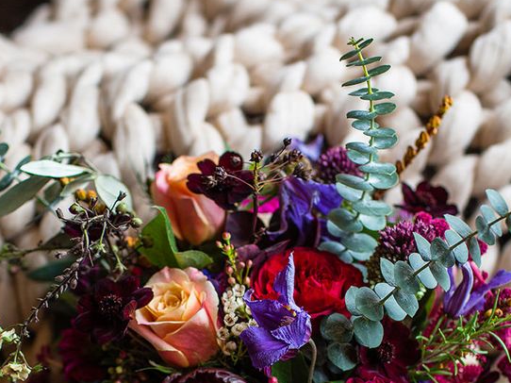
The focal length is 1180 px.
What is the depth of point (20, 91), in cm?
93.2
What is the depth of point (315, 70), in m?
0.921
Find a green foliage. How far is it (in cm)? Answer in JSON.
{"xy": [437, 262], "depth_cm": 71.4}
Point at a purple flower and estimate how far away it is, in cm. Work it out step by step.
Pixel: (276, 324)
Opposite edges: (265, 370), (293, 257)
Apparent size = sqrt((293 - 265)^2 + (370 - 257)^2) = 116 px
Actual size ≈ 7.1 cm
Depth = focal length * actual size / apparent size = 1180 * 7.1 / 116 = 72.2 cm
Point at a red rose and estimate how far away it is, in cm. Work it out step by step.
Pixel: (310, 280)
Opposite edges: (256, 274), (362, 284)
Apparent size = sqrt((362 - 256)^2 + (284 - 274)^2) = 106 px
Actual size ≈ 6.7 cm
Depth = focal length * actual size / apparent size = 1180 * 6.7 / 106 = 74.6 cm
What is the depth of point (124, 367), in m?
0.795
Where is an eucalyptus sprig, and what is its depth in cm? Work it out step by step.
Pixel: (365, 155)
Opposite edges: (354, 260), (370, 40)
Apparent size = sqrt((370 - 354)^2 + (260 - 40)^2) = 221 px
Actual size ≈ 14.1 cm
Depth = focal length * actual size / apparent size = 1180 * 14.1 / 221 = 75.3 cm
